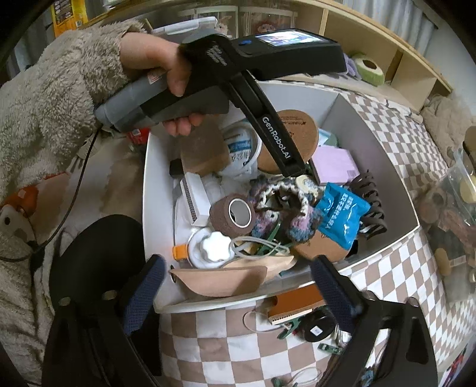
Which direction, left or right, should a viewer glance to move from the blue packet at (x=341, y=207) over to the brown tape roll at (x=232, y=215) in this picture? Left
Which way would a fan aimed from the blue packet at (x=341, y=207) at the brown tape roll push the air, right or left as seen by the camera? Left
